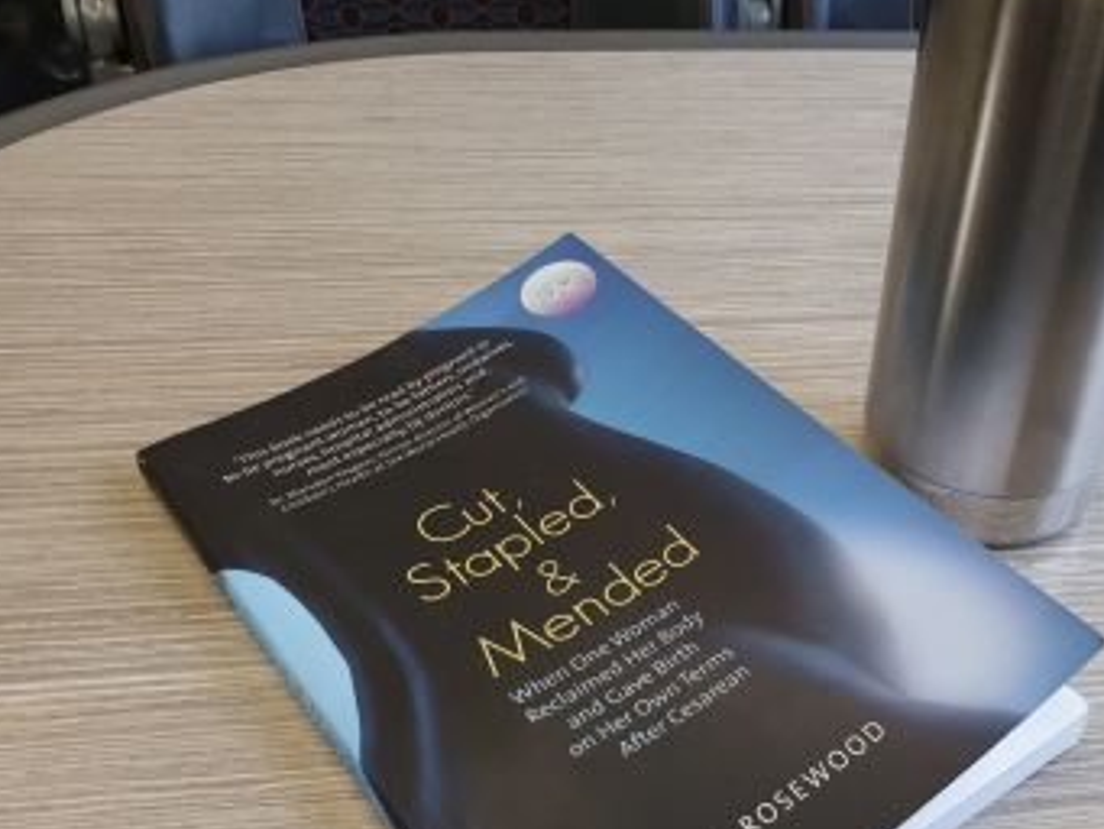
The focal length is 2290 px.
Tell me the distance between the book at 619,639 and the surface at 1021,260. ~11.6 centimetres
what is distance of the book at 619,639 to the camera ~48.2 centimetres
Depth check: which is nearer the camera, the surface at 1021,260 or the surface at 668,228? The surface at 1021,260
